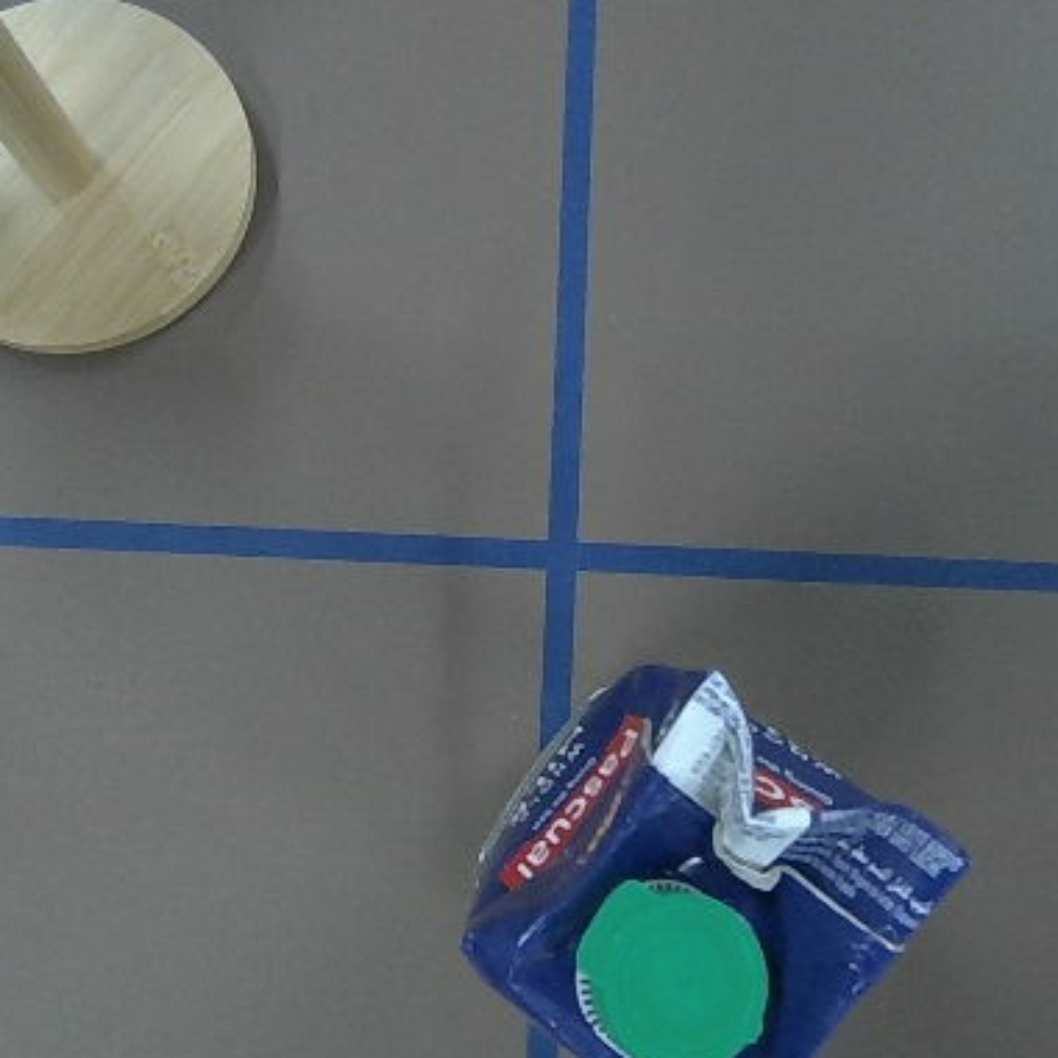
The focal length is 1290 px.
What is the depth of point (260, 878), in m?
0.414
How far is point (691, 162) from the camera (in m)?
0.448
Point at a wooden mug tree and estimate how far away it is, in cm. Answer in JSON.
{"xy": [65, 171], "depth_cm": 41.6}
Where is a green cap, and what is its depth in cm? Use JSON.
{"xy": [672, 970], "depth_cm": 22.2}
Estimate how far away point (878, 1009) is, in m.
0.410
